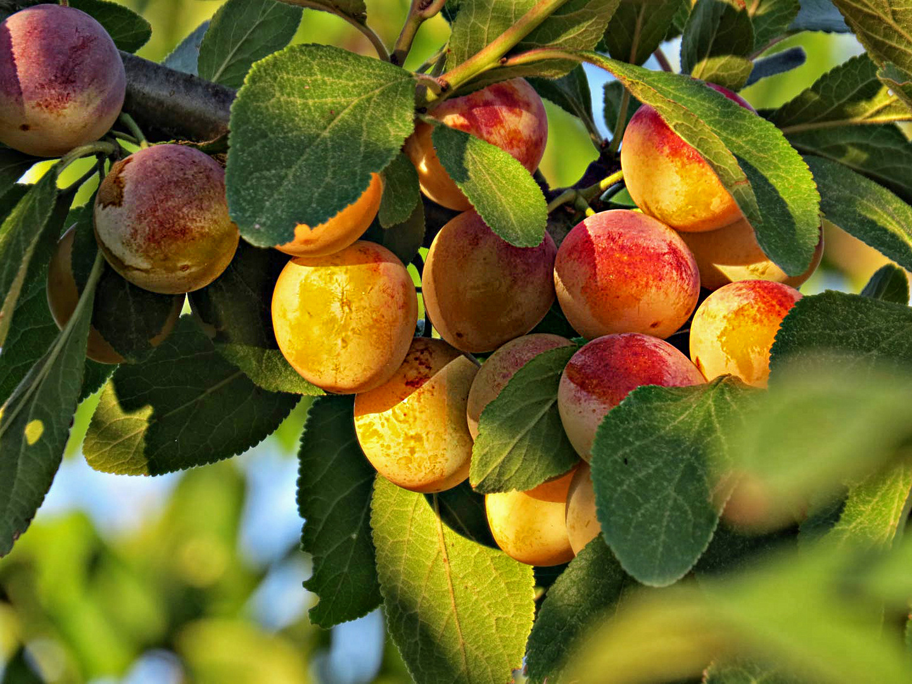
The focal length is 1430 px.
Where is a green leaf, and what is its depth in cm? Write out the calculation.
Location: (335, 514)
Edges: (329, 398), (345, 620)
Span in the image = √((345 - 329)² + (620 - 398)²) = 223 px
Physical span ≈ 5.3 cm
Depth = focal length × physical span / span in the image = 1430 × 5.3 / 223 = 34.0 cm
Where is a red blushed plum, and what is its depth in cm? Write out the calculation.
Location: (418, 420)
Edges: (406, 487), (435, 339)
Span in the image = √((435 - 406)² + (487 - 339)²) = 151 px
Physical span ≈ 3.2 cm
Depth = focal length × physical span / span in the image = 1430 × 3.2 / 151 = 30.3 cm
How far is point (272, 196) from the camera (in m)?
0.252
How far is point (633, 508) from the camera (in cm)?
24.0
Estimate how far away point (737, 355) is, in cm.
28.0
